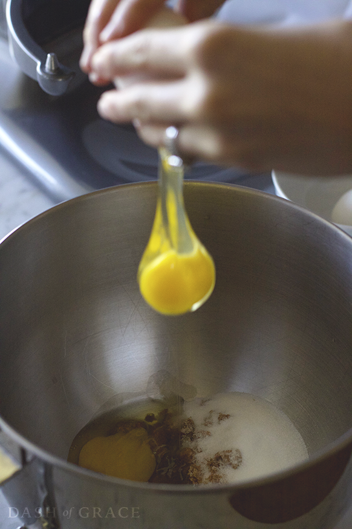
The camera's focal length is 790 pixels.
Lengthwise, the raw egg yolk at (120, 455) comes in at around 5cm.
